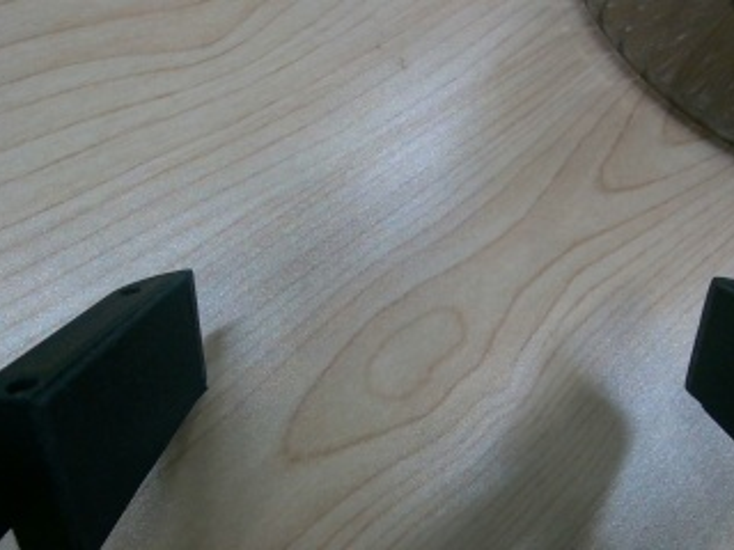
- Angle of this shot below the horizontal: 66°
